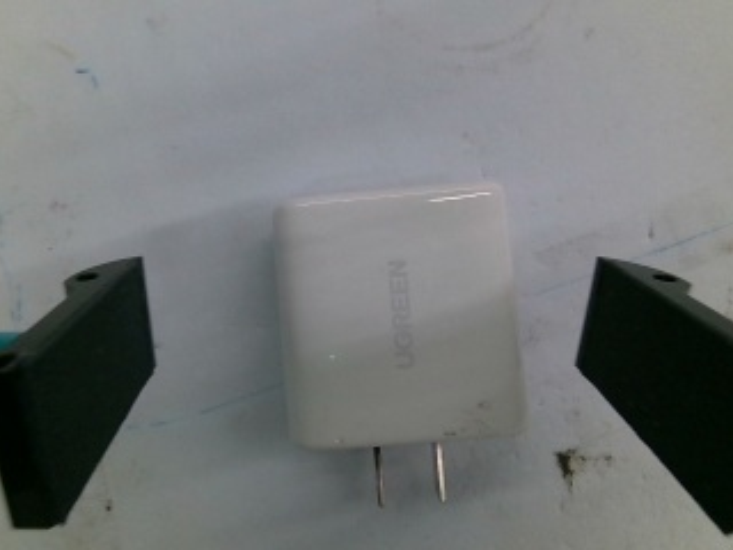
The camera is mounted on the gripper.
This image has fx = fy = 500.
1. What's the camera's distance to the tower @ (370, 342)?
no tower in this image
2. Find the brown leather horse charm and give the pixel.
not in view
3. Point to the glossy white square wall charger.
(399, 315)
